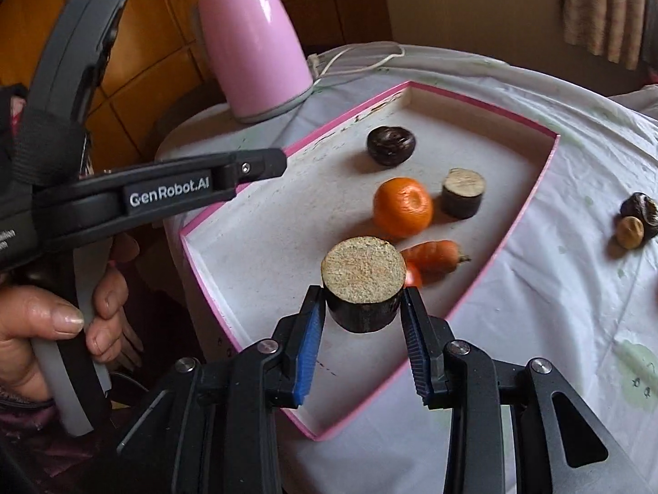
### Suppose something hits the carrot at 430,255 on the side next to the pink kettle at 255,43. Does the carrot at 430,255 move right or left in the image?
right

### Treated as a south-up map, would the small tomato at 413,275 lie to the south of the dark wrinkled fruit at 390,145?
no

### Does `assert z(the pink kettle at 255,43) <= z(the small tomato at 413,275)` pass, with z the distance along the camera's optical axis?
no

### Looking at this photo's reflection in a mirror, which side of the picture is the carrot at 430,255 on, right or left?
left

### To increase the gap between the pink kettle at 255,43 and the dark-skinned cut stub at 463,186 by moving only the pink kettle at 255,43, do I sweep it left or right in the image?
left

